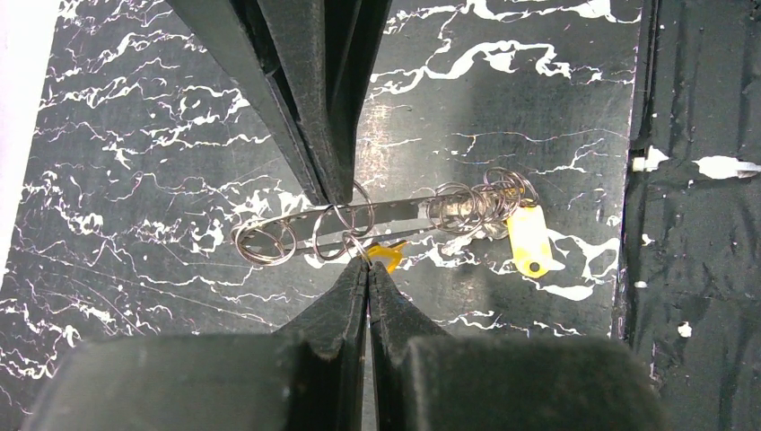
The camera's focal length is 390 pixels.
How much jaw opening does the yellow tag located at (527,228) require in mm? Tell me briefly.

Somewhere near 22 mm.

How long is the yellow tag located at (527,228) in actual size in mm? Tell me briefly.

Maybe 44 mm.

